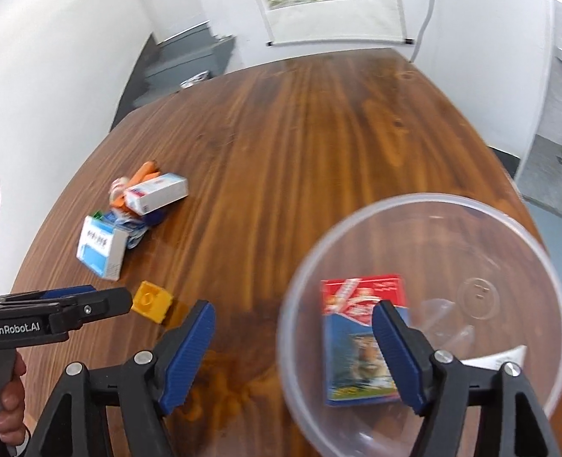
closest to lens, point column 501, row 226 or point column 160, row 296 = point column 501, row 226
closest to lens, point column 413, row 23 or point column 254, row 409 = point column 254, row 409
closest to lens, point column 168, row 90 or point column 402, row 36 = point column 402, row 36
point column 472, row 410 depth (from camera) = 11.3 cm
